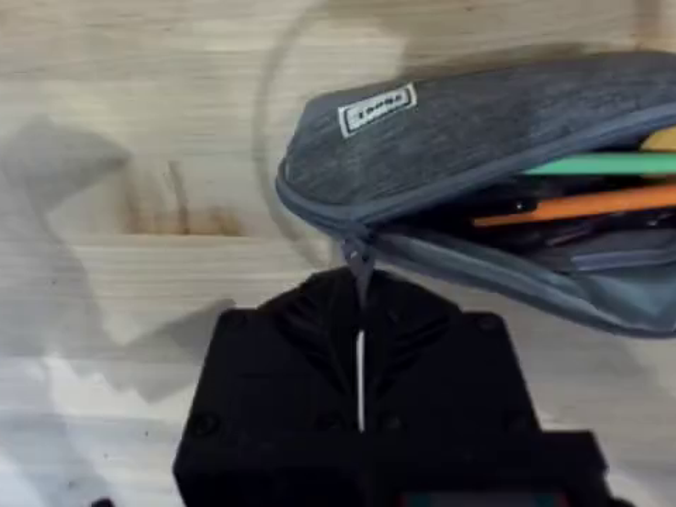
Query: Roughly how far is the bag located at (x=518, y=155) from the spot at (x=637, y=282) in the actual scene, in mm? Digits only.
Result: 94
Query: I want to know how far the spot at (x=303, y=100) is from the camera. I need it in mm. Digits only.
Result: 283
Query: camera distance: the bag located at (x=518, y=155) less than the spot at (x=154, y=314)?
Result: yes
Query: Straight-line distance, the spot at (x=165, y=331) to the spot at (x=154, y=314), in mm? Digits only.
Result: 13
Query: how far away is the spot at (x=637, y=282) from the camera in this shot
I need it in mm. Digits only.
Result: 231
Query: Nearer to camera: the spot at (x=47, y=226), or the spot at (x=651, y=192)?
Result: spot at (x=651, y=192)
